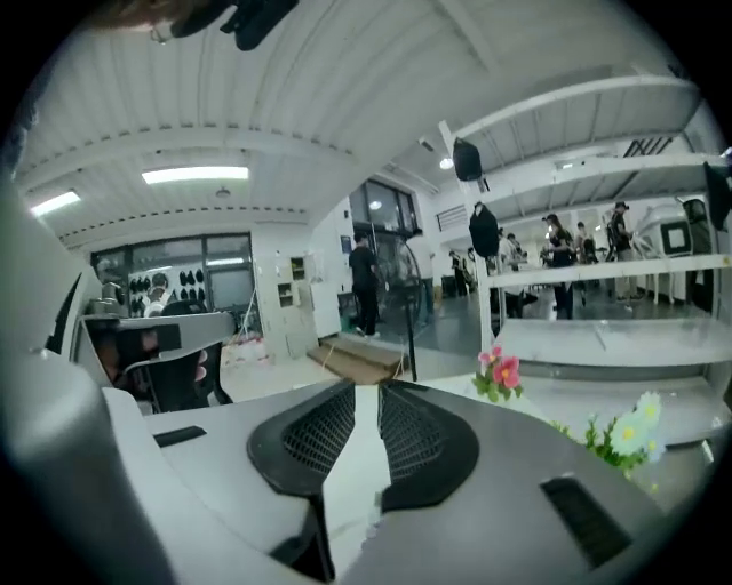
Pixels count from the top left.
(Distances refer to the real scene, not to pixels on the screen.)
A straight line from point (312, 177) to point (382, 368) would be 289 cm long.
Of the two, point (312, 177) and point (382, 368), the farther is point (312, 177).
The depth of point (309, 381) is 204 cm.
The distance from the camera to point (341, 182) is 243 cm.
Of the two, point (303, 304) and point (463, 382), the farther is point (303, 304).
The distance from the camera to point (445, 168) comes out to 535 cm.
